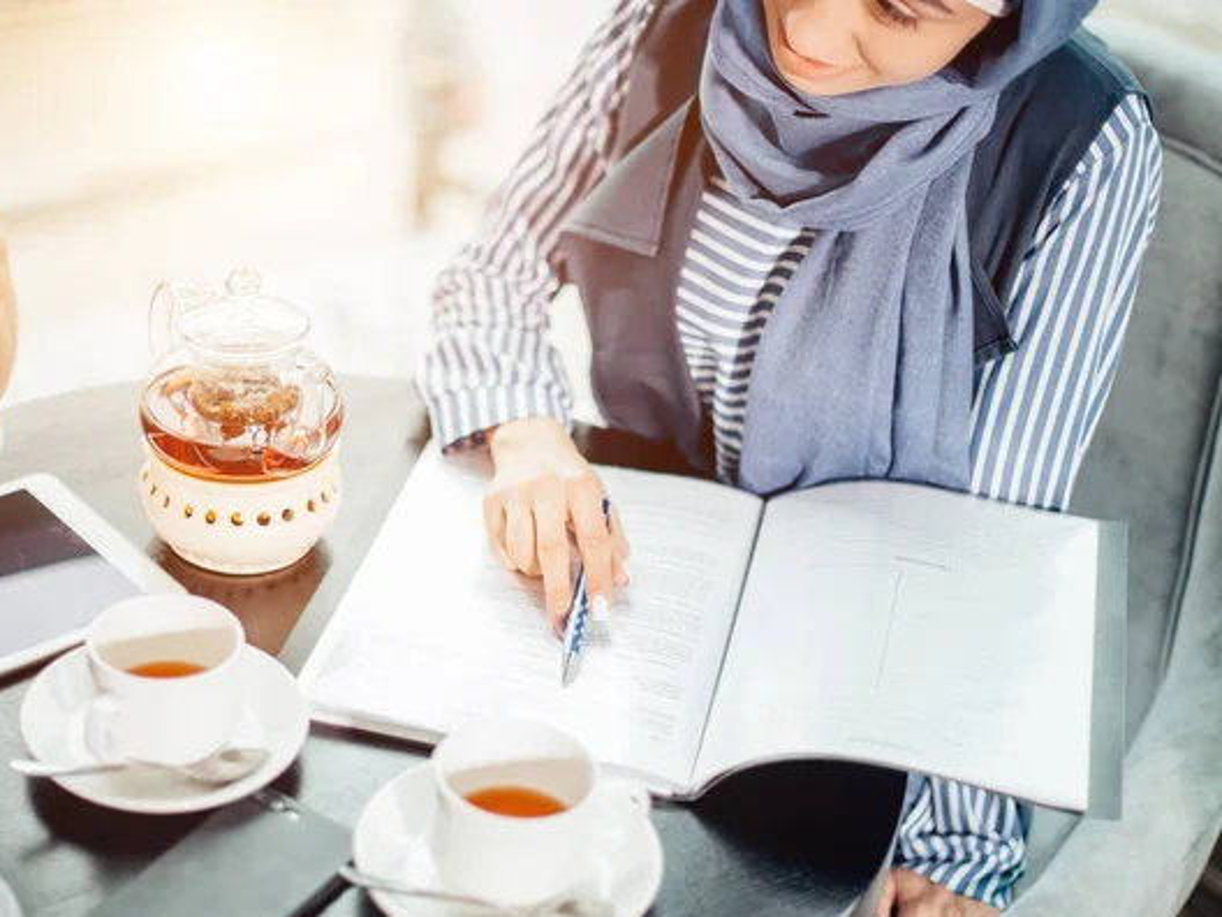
distant one of the white teacup seen at (524, 837), the tea light holder seen at (241, 515): tea light holder
true distance the open notebook seen at (760, 637) to the notebook page seen at (501, 635) (cm): 14.8
the white saucer seen at (160, 786) z distance from camera (cm): 97.5
the open notebook seen at (760, 637) range from camera (cm): 110.4
viewer distance to the glass teapot seen at (237, 383) (cm): 110.4
which nearer the spot at (859, 258) or the spot at (35, 610): spot at (35, 610)
camera proximity the spot at (663, 272) vs the notebook page seen at (501, 635): notebook page seen at (501, 635)
direct distance the glass teapot seen at (237, 383)–the tea light holder seen at (241, 515) (cm): 7.5
